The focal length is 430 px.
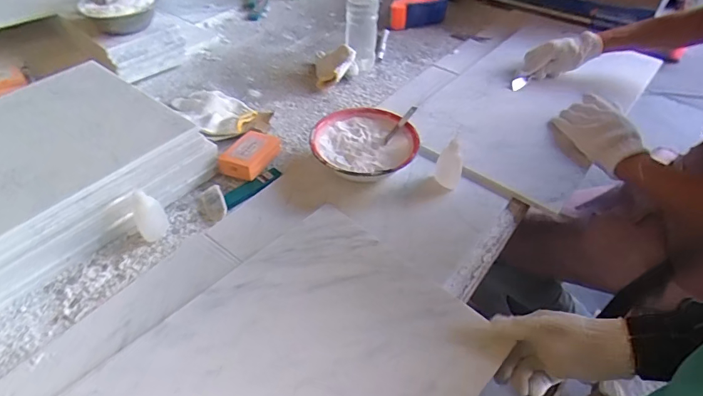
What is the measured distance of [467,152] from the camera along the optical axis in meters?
0.691

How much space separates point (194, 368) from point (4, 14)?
1026 millimetres

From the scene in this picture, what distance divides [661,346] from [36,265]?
695 mm

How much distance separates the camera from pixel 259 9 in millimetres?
1138

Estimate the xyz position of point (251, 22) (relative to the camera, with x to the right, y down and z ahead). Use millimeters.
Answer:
(-251, -439, 1082)

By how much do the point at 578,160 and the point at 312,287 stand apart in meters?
0.479

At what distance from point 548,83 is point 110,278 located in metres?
0.835

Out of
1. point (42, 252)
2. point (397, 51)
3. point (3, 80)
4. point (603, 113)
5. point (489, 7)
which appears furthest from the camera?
point (489, 7)

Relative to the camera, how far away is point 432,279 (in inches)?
21.44

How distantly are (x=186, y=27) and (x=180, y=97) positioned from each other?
0.305 metres

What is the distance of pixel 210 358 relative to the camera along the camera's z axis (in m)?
0.466

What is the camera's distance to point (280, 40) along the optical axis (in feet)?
3.475

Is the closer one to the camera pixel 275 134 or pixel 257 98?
pixel 275 134

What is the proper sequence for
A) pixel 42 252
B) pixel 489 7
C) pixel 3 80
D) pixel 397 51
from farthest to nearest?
pixel 489 7 → pixel 397 51 → pixel 3 80 → pixel 42 252

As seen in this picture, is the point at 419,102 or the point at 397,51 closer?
the point at 419,102

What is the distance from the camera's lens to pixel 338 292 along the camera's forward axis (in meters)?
0.519

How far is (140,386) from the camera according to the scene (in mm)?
438

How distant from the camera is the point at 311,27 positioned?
3.606ft

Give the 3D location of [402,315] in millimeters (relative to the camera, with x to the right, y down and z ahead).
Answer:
(59, 136, 501)

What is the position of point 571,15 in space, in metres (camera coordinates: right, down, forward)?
(0.527, -0.436, 1.039)

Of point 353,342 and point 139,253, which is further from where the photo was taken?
point 139,253

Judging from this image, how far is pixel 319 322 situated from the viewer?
496 mm

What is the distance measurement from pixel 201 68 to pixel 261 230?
1.672ft
